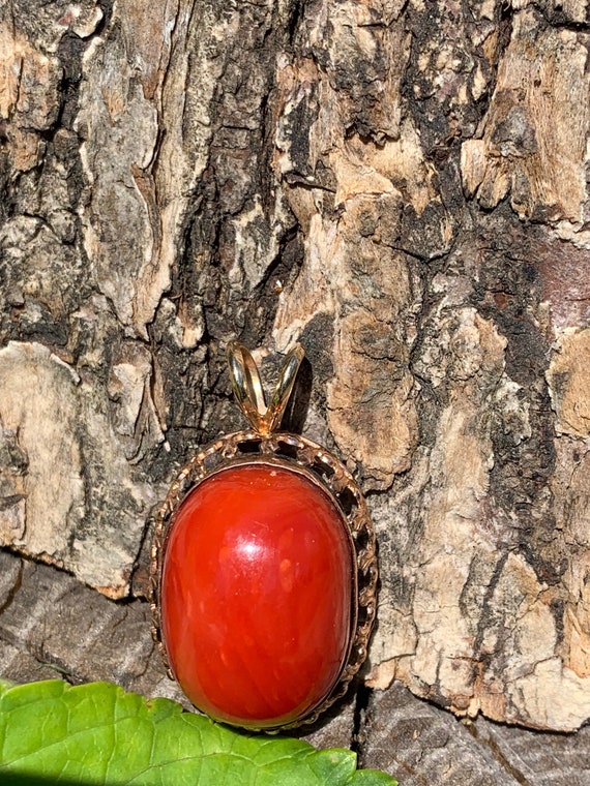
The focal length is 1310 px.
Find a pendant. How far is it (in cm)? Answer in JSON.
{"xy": [262, 568], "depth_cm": 11.0}
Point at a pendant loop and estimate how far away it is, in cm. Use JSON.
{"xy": [256, 390], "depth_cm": 11.4}
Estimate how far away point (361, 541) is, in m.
0.117
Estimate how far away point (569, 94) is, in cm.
10.2
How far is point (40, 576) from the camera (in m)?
0.125
